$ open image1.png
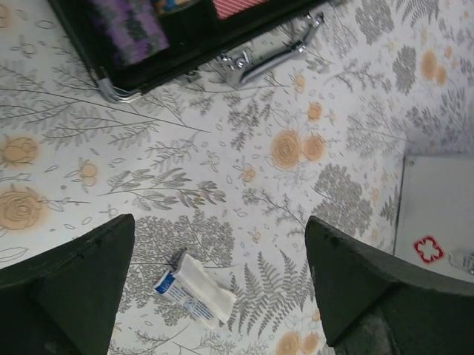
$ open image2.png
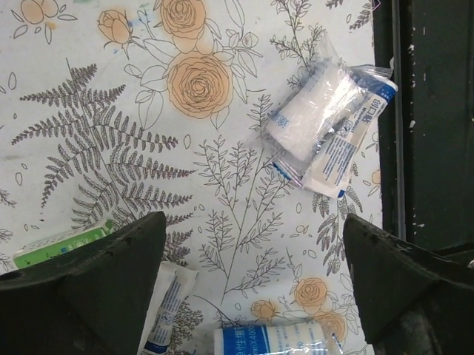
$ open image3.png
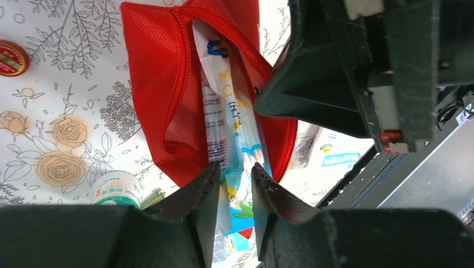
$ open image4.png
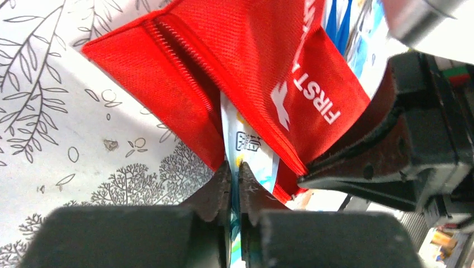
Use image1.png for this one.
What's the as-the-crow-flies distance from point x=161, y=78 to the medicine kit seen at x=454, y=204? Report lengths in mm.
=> 399 mm
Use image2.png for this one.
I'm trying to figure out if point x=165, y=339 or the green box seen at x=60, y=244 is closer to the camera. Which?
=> The green box seen at x=60, y=244, it seems.
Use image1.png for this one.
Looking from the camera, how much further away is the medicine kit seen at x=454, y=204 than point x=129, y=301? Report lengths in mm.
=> I'd say 158 mm.
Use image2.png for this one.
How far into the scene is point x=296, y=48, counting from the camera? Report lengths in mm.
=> Point x=296, y=48 sits about 197 mm away.
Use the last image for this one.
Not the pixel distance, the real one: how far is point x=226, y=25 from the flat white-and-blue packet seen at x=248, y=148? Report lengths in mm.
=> Just about 62 mm.
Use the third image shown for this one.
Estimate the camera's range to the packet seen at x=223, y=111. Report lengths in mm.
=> Its depth is about 158 mm.
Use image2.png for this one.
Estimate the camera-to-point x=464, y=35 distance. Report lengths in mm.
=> I'd estimate 197 mm.
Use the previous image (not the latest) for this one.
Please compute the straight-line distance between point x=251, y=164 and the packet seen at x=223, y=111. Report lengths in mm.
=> approx 39 mm
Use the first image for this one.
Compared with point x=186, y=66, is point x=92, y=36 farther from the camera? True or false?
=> false
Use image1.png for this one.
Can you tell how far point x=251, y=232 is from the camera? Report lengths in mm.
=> Approximately 322 mm.
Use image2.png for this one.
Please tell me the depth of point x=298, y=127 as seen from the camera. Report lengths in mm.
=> 178 mm.
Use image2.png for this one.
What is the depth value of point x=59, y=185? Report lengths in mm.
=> Close to 212 mm.
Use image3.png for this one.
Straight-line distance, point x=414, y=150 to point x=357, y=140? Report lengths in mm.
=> Just about 248 mm.
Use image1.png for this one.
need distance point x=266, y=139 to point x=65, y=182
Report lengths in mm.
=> Estimated: 183 mm.
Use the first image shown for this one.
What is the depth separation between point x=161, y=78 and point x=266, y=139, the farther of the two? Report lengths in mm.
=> That's about 108 mm.
